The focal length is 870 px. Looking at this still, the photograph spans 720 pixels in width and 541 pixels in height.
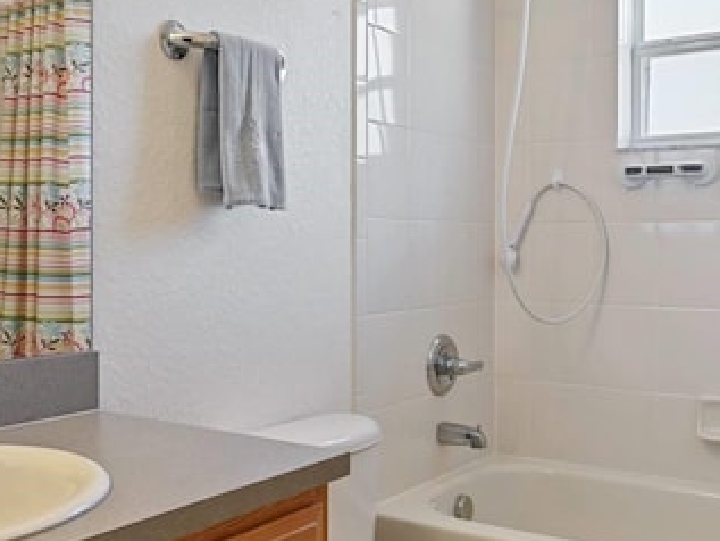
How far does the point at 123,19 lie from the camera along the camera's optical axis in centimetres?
162

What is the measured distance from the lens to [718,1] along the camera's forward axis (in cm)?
257

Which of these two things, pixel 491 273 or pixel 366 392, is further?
pixel 491 273

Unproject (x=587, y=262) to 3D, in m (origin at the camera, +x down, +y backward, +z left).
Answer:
(-0.02, -2.73, -0.71)

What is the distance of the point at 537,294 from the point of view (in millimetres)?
2824

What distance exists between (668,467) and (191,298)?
160 centimetres

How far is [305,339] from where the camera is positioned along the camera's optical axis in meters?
2.08

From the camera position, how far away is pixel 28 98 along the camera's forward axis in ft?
4.77

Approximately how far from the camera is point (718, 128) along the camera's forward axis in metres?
2.54

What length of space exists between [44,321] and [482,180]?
169 centimetres

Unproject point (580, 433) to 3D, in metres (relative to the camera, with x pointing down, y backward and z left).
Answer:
(0.51, -2.74, -0.70)

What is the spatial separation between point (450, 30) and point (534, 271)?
0.81 metres

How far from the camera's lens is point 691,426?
255 centimetres

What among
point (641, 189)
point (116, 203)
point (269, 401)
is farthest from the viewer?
point (641, 189)

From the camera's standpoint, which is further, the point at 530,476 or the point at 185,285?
the point at 530,476

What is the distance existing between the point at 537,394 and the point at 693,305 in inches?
22.7

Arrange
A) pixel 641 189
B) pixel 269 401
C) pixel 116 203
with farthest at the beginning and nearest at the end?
pixel 641 189
pixel 269 401
pixel 116 203

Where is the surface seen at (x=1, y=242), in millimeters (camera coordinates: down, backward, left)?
(-46, -1430, 587)

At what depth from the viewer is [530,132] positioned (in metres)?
2.84

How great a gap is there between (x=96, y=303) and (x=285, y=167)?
0.54 meters

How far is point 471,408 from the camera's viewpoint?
275 centimetres

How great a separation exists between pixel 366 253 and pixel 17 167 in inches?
40.6

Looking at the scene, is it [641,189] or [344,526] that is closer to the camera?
[344,526]
